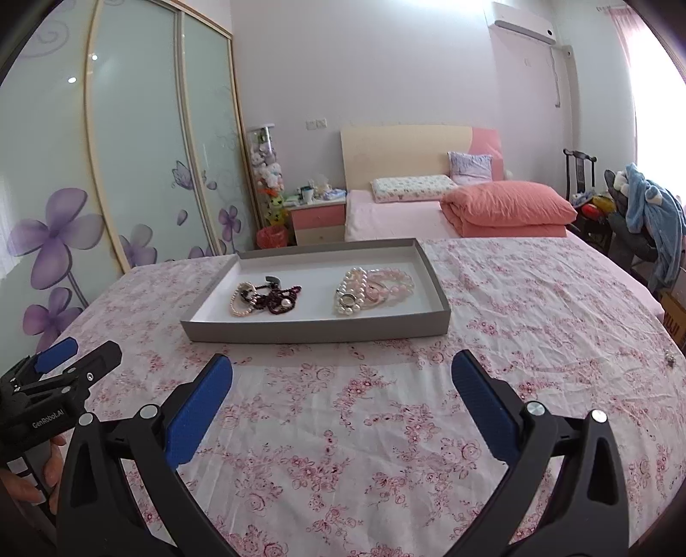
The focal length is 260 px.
The point at (452, 387) from the point at (487, 452), distance?
A) 2.9 in
B) 6.4 in
A
I need to know which is nearer the camera, the point at (487, 452) or the point at (443, 414).
A) the point at (487, 452)
B) the point at (443, 414)
A
Compare the depth of the point at (225, 466) and the point at (368, 68); which is closer to the camera?
A) the point at (368, 68)
B) the point at (225, 466)
B
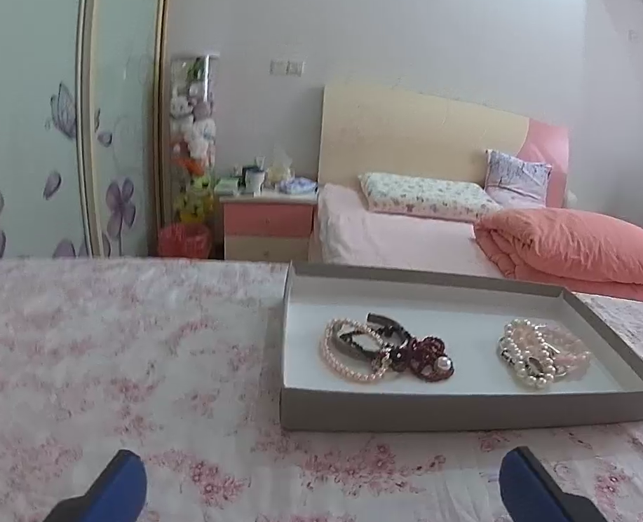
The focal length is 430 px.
The point at (526, 166) from the point at (442, 163), distance?
A) 43.2 in
B) 19.4 in
C) 28.9 in
D) 13.0 in
B
I need to know which is nearer the camera, the point at (357, 31) or the point at (21, 373).
A) the point at (357, 31)
B) the point at (21, 373)
B
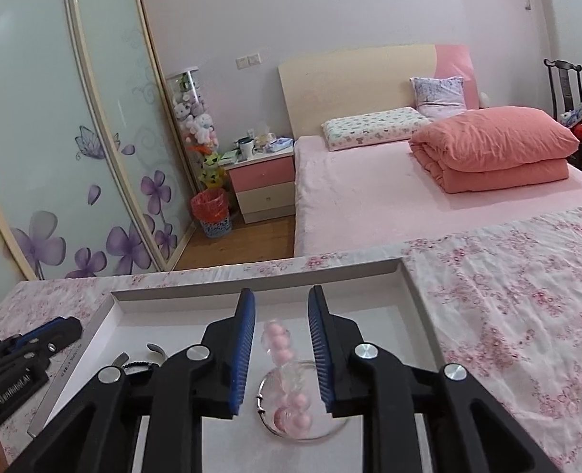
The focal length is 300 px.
The point at (120, 209) from the point at (228, 222), distance?
A) 31.5 in
B) 44.8 in
C) 63.6 in
A
I need to know which is nearer the camera, the point at (120, 209) or the point at (150, 180).
A) the point at (150, 180)
B) the point at (120, 209)
B
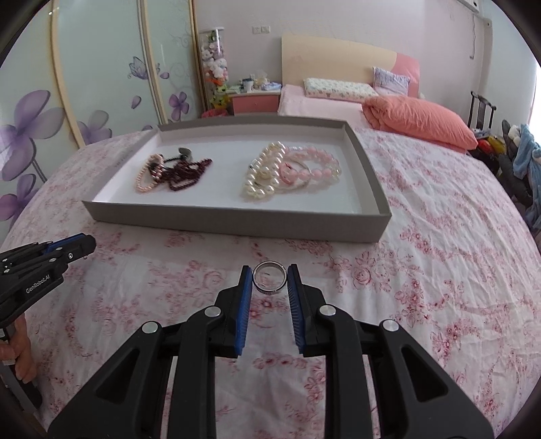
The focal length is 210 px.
The point at (271, 299) from the point at (269, 219), distance?
A) 2.3 in
B) 1.1 in
C) 4.8 in
A
I need to know which is nearer the camera, the point at (269, 219) or the point at (223, 379).
A) the point at (269, 219)
B) the point at (223, 379)
B
